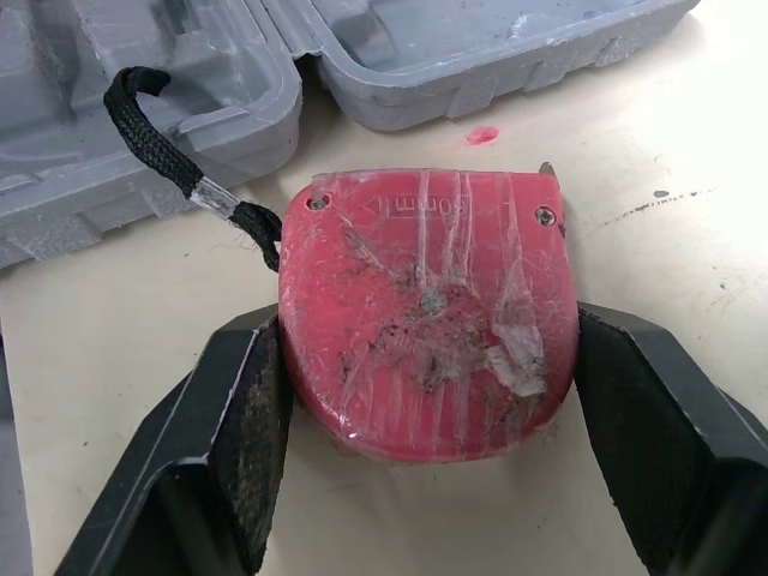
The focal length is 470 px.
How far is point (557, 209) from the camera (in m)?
0.097
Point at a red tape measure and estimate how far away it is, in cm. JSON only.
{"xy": [420, 312], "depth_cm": 8.5}
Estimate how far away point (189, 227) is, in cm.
10.9
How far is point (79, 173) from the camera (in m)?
0.090
